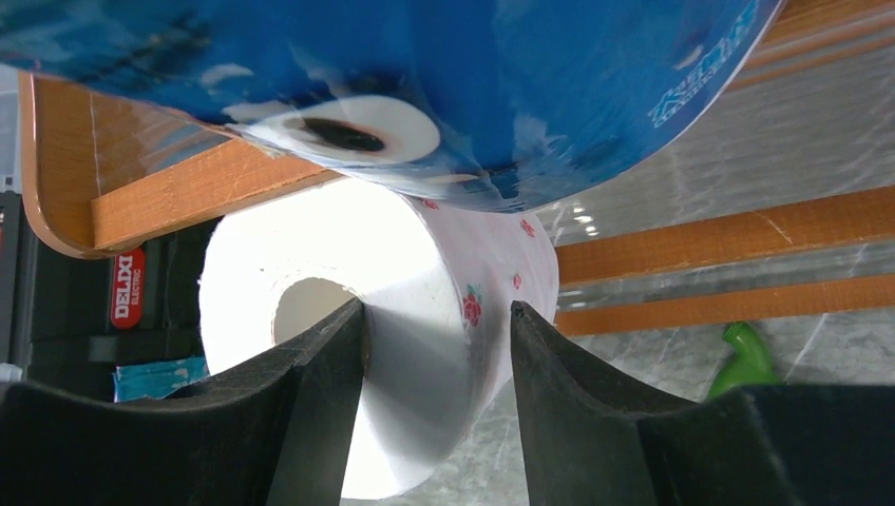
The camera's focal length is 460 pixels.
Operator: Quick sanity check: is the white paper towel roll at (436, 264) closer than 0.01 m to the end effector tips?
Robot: nope
